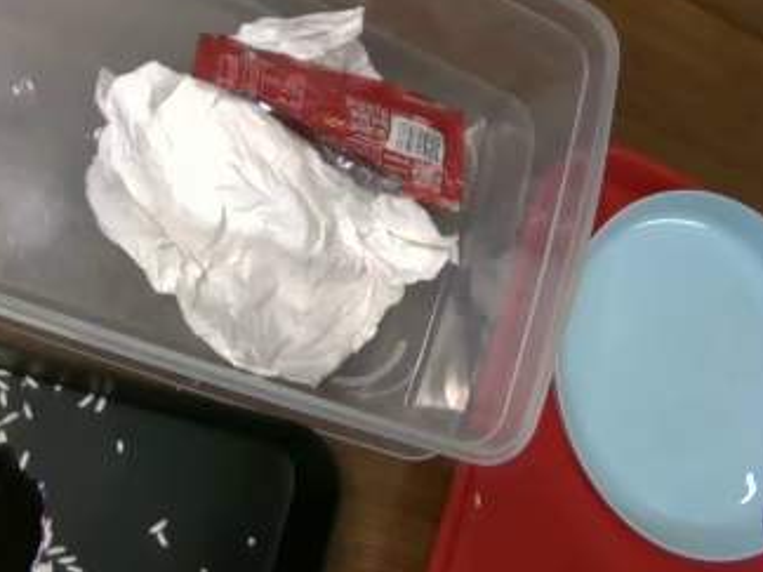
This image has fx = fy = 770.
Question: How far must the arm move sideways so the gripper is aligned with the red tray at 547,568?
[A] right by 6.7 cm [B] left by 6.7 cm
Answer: A

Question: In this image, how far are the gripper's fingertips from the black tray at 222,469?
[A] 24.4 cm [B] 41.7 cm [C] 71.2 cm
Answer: A

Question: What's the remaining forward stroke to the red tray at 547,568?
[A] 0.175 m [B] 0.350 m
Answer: A

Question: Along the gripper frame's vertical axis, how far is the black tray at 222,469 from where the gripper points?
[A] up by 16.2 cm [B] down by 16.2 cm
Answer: B

